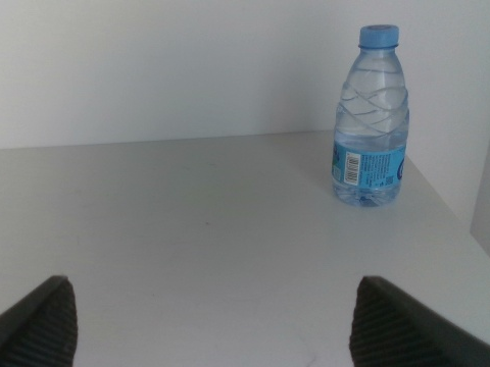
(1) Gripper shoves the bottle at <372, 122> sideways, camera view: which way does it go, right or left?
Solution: Right
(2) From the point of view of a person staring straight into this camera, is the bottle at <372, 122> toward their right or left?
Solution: Left
